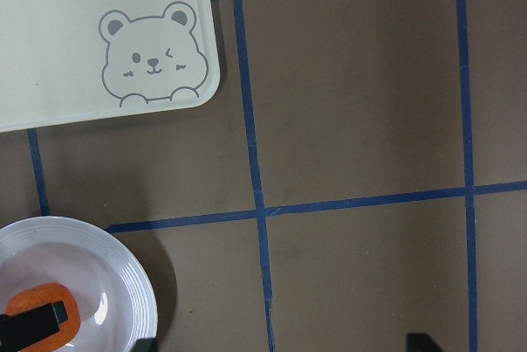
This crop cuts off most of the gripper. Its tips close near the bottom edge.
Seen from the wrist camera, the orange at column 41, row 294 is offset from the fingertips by 233 mm left.
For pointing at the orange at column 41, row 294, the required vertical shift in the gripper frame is down.
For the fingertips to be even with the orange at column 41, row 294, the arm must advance 262 mm.
